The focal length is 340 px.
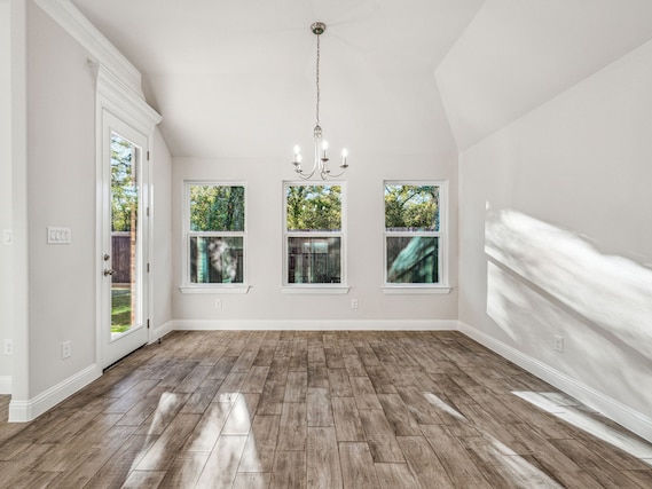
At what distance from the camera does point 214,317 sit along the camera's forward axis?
4671mm

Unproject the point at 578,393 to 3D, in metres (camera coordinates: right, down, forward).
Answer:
(1.90, 1.12, 2.57)

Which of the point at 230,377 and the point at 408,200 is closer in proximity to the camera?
the point at 230,377

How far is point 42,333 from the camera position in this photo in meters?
2.41

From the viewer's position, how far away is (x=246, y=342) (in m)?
4.08

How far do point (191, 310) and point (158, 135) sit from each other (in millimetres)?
2296

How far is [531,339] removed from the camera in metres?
3.11

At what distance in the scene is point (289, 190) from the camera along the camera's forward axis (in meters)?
4.79

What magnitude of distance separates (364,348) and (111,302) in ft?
8.55

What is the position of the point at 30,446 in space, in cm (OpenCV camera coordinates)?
(-171, 117, 201)

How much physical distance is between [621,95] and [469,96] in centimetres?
154

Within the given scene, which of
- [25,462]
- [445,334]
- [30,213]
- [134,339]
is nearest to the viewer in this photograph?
[25,462]

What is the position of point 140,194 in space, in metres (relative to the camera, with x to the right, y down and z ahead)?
(-2.04, -0.56, 3.81)

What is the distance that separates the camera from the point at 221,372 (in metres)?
3.15

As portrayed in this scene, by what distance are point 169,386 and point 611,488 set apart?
2920 millimetres

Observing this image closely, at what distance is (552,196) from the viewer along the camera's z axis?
286 centimetres

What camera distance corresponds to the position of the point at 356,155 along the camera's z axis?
182 inches

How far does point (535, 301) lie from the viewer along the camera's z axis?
9.95ft

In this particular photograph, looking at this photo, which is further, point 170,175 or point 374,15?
point 170,175

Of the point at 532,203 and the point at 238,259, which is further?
the point at 238,259

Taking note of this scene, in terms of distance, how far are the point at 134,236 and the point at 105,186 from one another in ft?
2.38

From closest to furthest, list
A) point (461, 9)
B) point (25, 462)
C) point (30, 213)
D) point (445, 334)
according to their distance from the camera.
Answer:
point (25, 462) → point (30, 213) → point (461, 9) → point (445, 334)

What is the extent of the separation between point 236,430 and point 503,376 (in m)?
2.32
